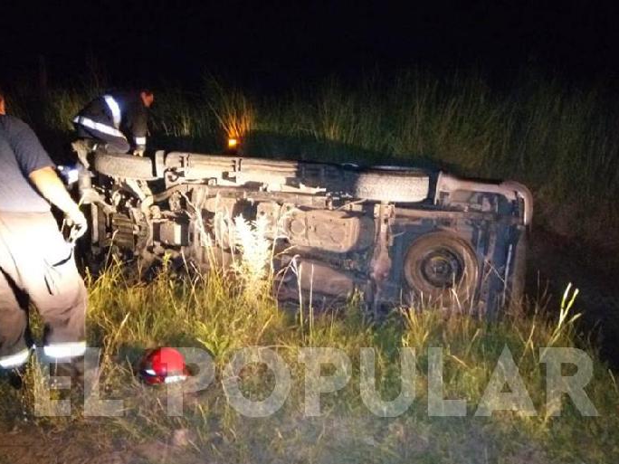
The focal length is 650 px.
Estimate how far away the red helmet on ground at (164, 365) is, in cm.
376.2
